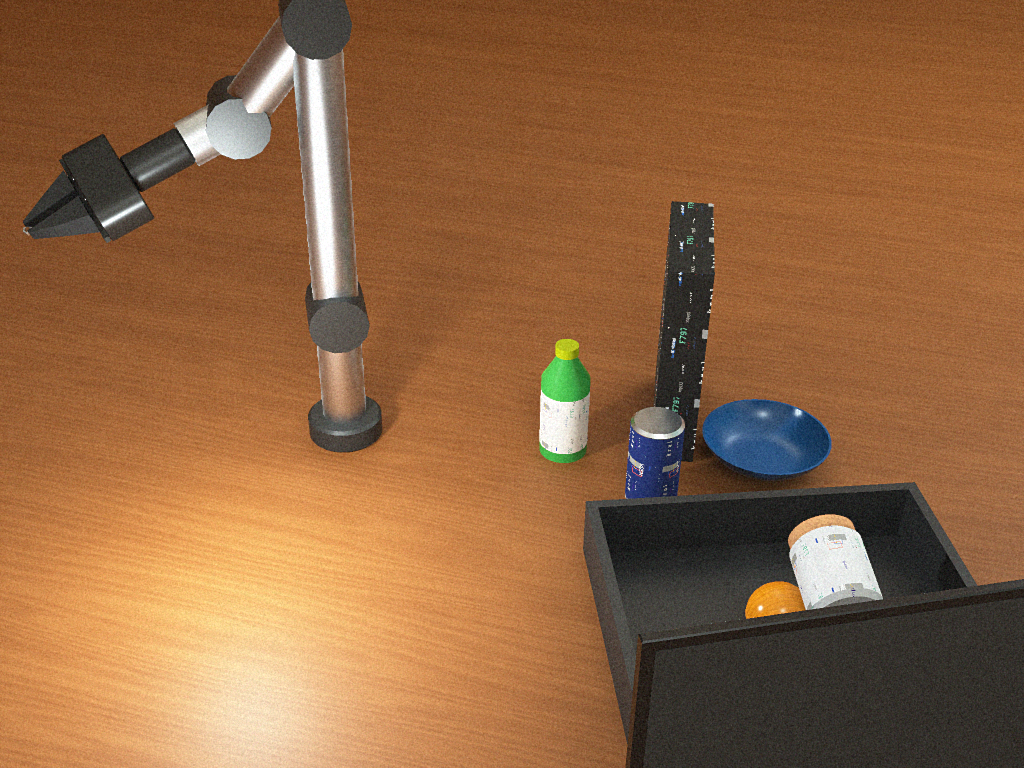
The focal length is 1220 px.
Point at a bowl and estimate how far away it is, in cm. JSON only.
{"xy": [766, 439], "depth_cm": 164.9}
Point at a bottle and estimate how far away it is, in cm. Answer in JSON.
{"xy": [564, 405], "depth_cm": 155.5}
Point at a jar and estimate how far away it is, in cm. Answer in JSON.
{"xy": [831, 563], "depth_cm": 126.1}
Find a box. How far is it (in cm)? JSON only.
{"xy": [685, 314], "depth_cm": 148.9}
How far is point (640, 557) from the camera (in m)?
1.451
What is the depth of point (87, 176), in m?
1.400
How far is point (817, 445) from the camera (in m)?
1.608
